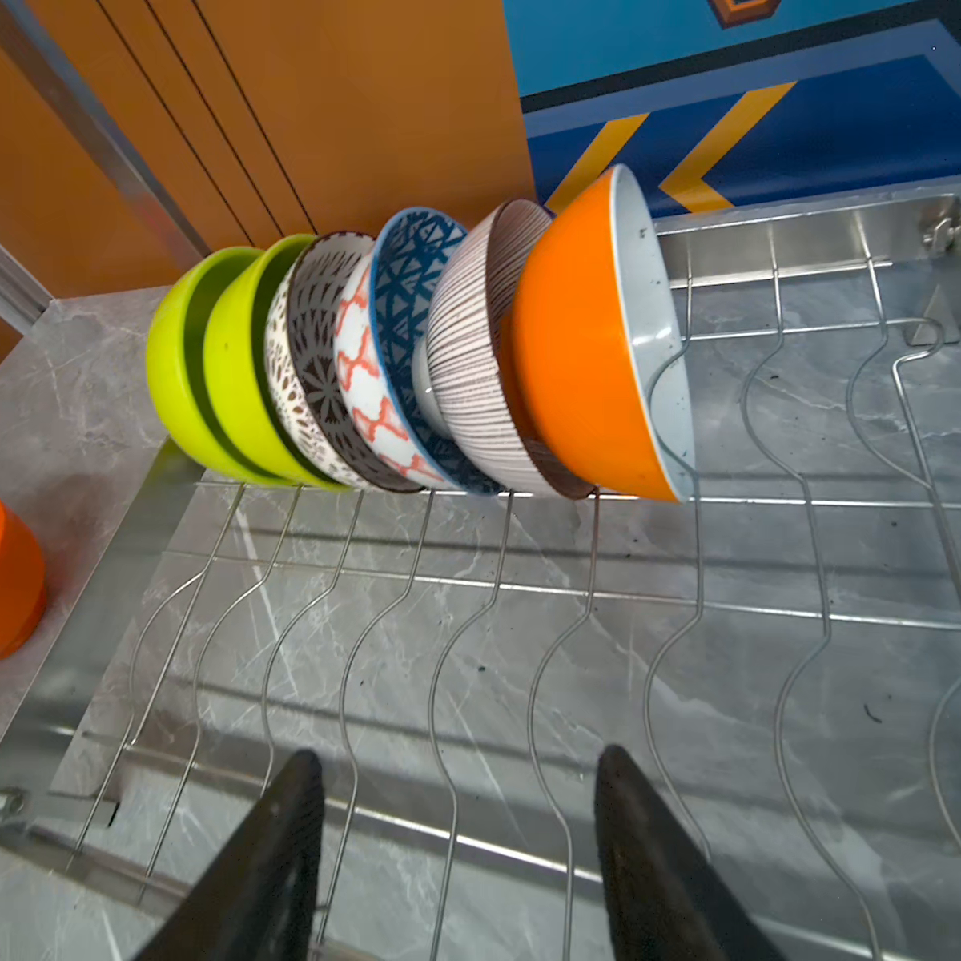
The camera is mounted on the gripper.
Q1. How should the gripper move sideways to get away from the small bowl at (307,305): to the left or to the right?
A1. Right

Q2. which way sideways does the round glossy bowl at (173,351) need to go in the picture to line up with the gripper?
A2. Right

